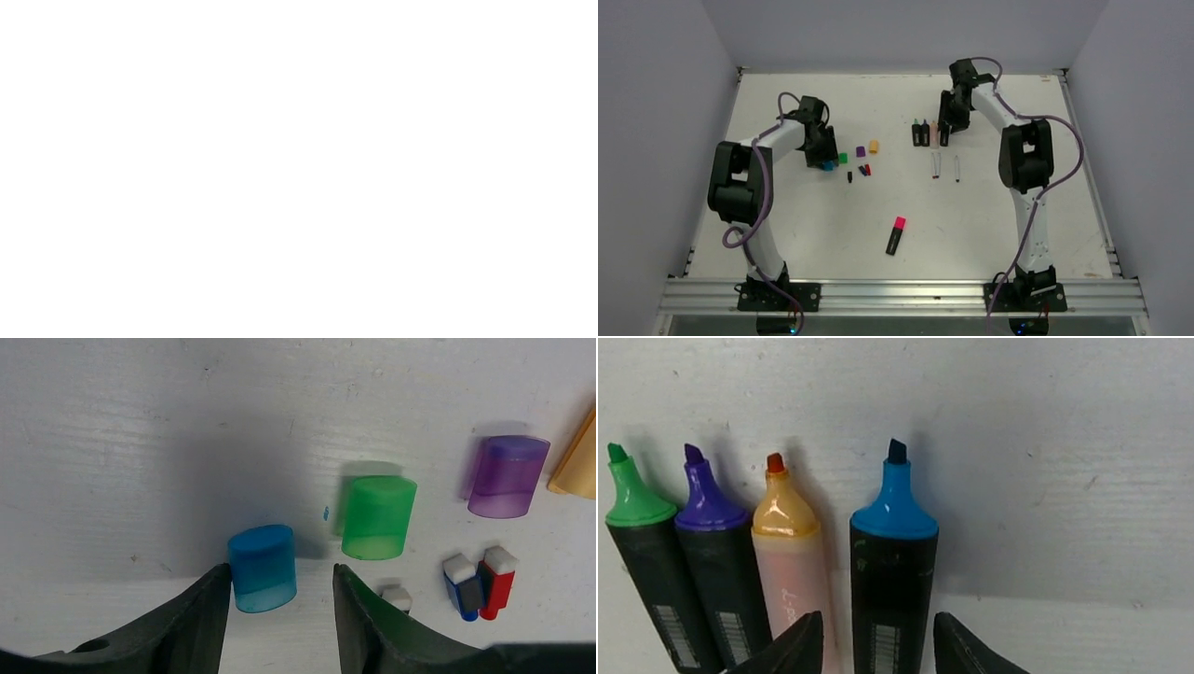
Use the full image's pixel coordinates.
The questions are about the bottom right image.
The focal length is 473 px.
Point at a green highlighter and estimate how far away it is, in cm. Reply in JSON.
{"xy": [657, 580], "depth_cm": 16.9}
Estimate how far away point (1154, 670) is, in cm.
16.0
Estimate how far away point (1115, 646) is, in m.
0.159
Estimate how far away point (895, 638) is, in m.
0.159
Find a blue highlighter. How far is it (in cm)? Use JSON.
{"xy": [894, 592], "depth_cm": 14.9}
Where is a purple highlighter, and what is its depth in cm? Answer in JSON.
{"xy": [723, 580], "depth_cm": 16.4}
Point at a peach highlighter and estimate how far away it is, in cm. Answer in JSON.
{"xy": [795, 574], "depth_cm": 15.8}
